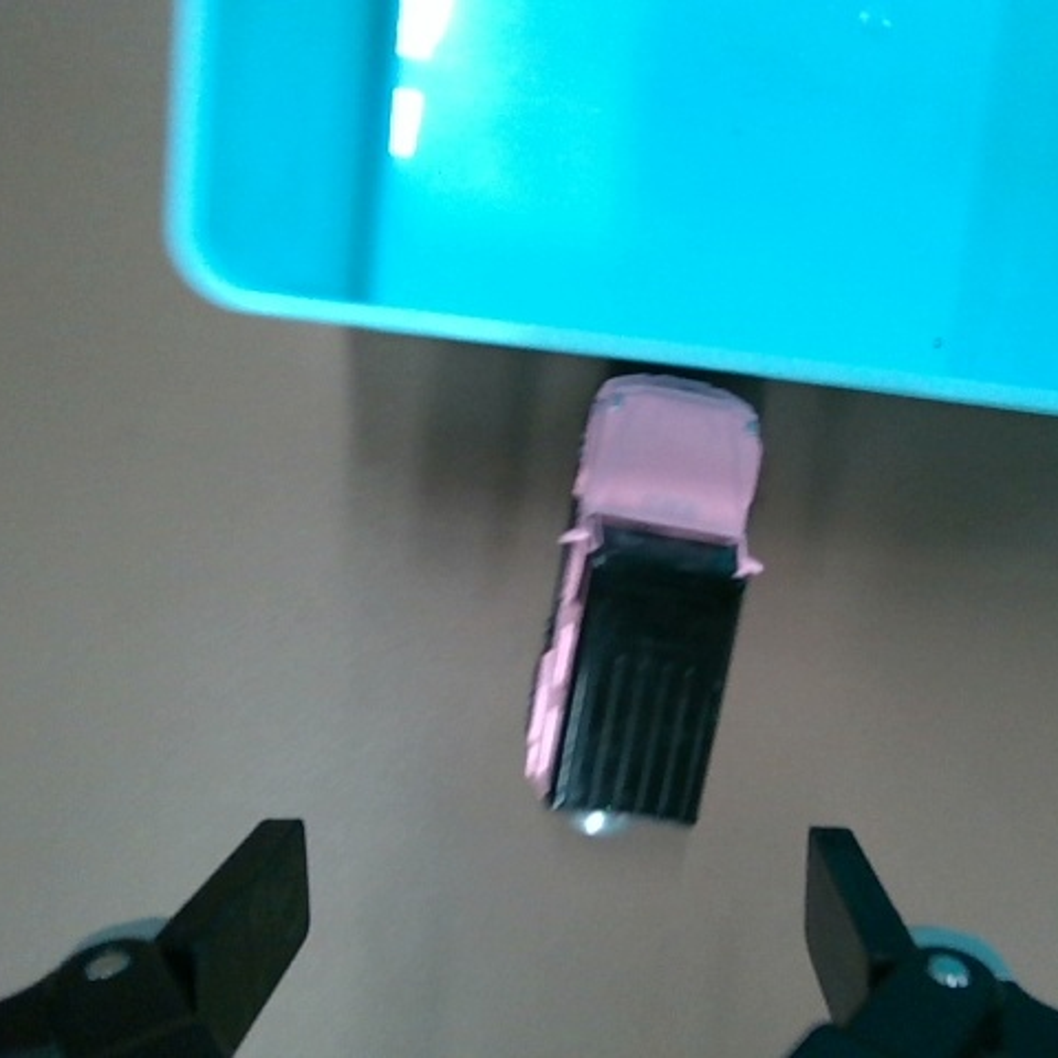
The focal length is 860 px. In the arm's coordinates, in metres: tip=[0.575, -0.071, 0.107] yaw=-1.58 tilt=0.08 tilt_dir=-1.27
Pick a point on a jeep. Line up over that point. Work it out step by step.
Jeep: at (649, 642)
Where the gripper would land: (557, 725)
Offset right in the image ~ 0.026 m
Offset up in the image ~ 0.022 m
Image right, in the arm's axes = (cos(yaw), sin(yaw)) = (cos(-1.58), sin(-1.58)) = (-0.009, -1.000)
Image up, in the arm's axes = (-sin(yaw), cos(yaw)) = (1.000, -0.009)
Move = offset right * image right + offset up * image up = 0.026 * (-0.009, -1.000) + 0.022 * (1.000, -0.009) = (0.022, -0.026) m
Target = tip + move = (0.575, -0.071) + (0.022, -0.026) = (0.597, -0.097) m
Length of the move = sqrt(0.022**2 + (-0.026)**2) = 0.034 m
Lined up before the move (within 0.02 m)? 0.034 >= 0.02, so no
